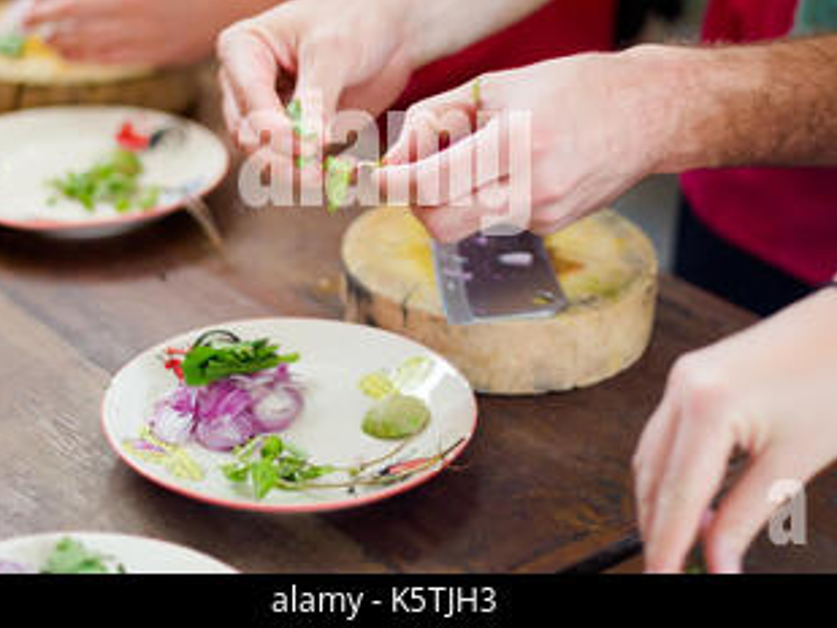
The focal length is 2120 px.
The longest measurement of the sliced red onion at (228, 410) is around 0.09 m.
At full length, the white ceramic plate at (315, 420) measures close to 0.22 m.
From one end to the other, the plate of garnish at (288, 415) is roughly 0.22 m.
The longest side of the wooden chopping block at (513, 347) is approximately 0.19 m.
